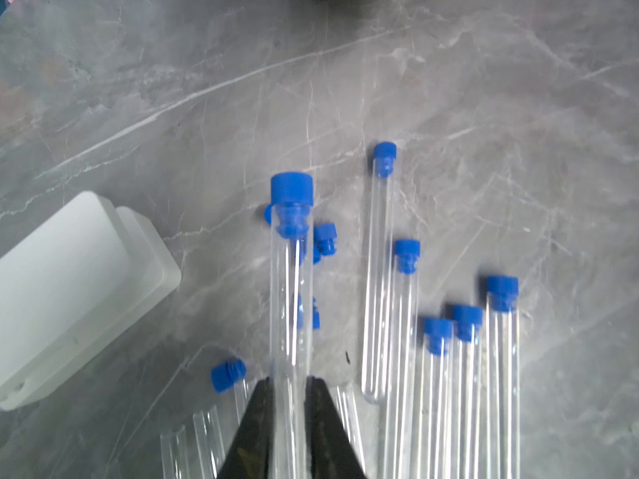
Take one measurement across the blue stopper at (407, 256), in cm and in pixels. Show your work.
Actual size ≈ 2.2 cm
Edges: (407, 239), (407, 274)
Apparent size = 274 - 239 = 35 px
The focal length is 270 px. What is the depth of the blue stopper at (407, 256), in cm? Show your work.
Depth = focal length * actual size / apparent size = 270 * 2.2 / 35 = 17.0 cm
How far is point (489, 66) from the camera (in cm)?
20.1
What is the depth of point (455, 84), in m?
0.202
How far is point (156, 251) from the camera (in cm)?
19.0
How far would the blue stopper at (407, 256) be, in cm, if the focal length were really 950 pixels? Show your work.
Depth = focal length * actual size / apparent size = 950 * 2.2 / 35 = 59.7 cm
